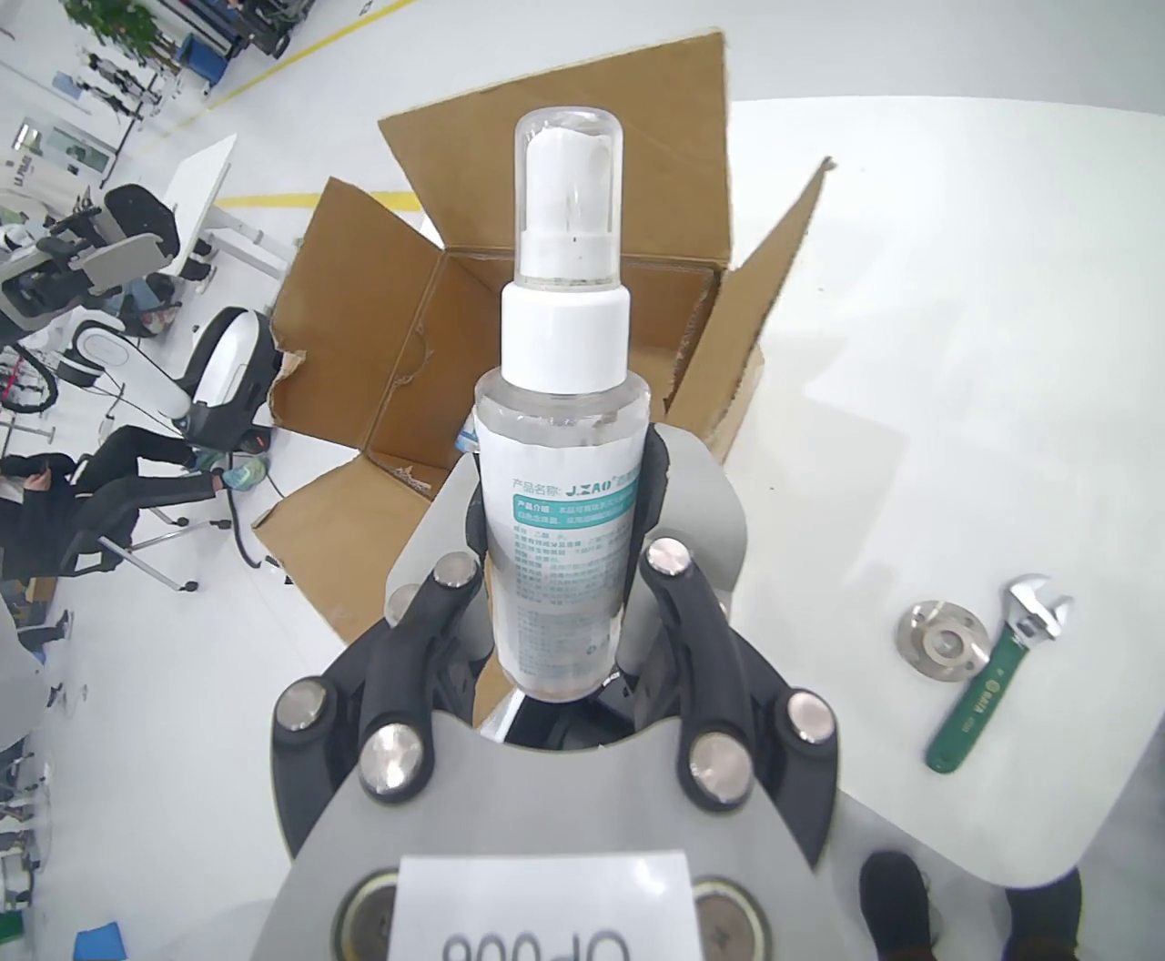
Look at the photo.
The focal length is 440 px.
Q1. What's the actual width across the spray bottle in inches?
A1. 1.5 inches

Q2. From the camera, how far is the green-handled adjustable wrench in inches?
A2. 10.9 inches

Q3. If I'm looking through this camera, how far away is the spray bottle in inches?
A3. 3.4 inches

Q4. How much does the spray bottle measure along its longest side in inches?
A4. 5.4 inches

